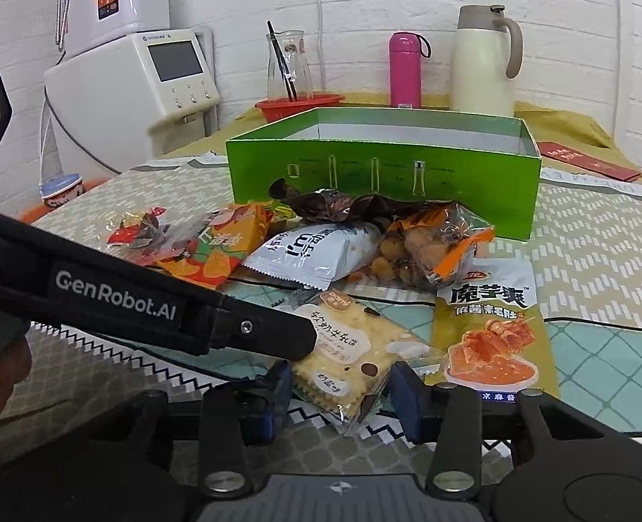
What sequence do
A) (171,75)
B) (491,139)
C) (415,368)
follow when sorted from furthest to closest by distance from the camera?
(171,75) > (491,139) > (415,368)

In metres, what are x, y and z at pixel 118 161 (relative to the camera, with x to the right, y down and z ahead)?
(-0.499, -0.246, 0.849)

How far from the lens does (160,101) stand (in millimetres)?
741

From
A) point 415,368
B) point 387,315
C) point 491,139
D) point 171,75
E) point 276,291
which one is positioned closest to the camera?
point 415,368

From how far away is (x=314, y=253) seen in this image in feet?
0.77

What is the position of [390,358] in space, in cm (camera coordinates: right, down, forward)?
(2.8, 3.9, 15.2)

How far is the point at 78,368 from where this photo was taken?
0.629 feet

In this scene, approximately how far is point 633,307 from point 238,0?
39.16 inches

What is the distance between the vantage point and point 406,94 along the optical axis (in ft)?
2.38

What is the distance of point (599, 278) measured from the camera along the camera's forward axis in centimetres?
22.9

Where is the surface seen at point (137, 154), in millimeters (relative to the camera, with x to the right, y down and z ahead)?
(-431, -249, 821)

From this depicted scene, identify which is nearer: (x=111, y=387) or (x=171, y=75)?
(x=111, y=387)

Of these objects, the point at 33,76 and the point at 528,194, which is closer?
the point at 528,194

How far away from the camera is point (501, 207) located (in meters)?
0.28

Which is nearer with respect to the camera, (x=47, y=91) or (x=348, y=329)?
(x=348, y=329)

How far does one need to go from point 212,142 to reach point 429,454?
73.6 cm

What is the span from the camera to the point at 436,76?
751mm

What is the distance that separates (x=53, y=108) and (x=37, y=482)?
1.16m

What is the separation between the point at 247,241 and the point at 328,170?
0.333 ft

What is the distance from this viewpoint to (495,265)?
0.25 metres

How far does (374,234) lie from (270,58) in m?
0.63

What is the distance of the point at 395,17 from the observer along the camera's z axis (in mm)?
716

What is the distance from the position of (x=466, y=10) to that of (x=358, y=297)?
2.164ft
